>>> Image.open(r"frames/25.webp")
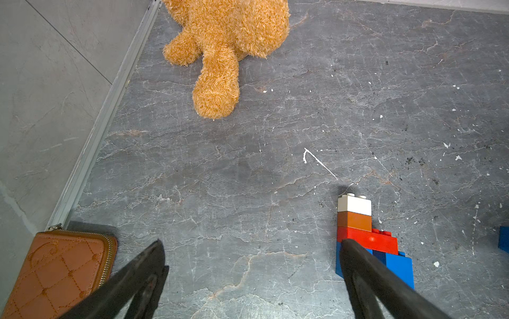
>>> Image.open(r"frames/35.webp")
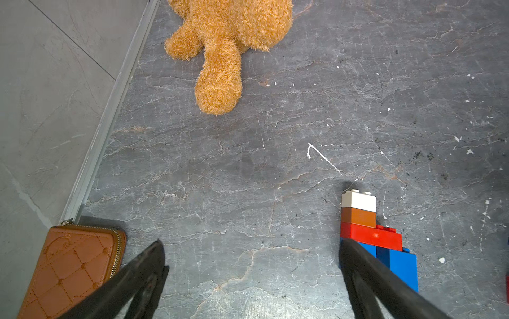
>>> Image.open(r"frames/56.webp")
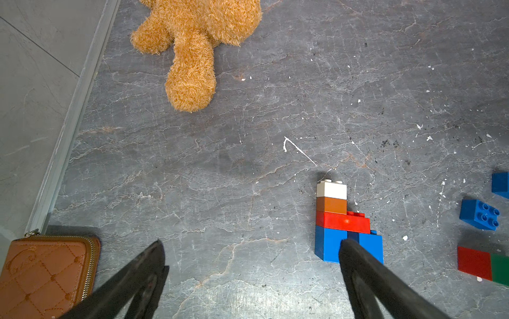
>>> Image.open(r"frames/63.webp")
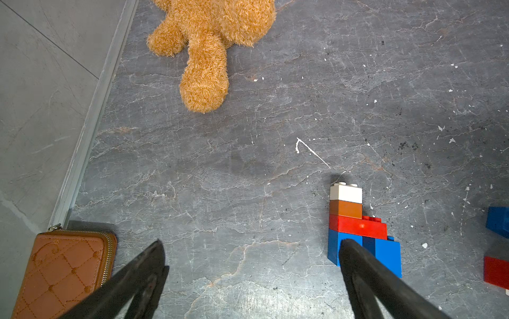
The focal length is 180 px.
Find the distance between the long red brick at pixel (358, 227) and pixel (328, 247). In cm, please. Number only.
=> 5.1
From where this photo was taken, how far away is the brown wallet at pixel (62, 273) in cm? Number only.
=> 22.8
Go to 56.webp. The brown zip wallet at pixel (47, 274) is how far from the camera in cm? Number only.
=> 21.9
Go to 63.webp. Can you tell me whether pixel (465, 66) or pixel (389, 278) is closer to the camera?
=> pixel (389, 278)
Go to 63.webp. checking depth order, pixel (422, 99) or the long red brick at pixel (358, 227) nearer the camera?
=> long red brick at pixel (358, 227)
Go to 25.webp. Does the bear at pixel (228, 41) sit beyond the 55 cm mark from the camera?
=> no
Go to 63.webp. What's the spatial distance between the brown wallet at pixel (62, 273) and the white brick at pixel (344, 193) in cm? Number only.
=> 38.2
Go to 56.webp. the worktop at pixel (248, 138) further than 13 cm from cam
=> yes
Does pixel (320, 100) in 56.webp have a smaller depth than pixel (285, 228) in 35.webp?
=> no
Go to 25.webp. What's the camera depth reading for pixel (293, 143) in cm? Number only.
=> 30.4
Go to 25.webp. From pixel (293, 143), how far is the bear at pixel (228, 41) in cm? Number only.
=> 18.9
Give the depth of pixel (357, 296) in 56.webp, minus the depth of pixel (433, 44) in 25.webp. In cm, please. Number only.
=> -29.2
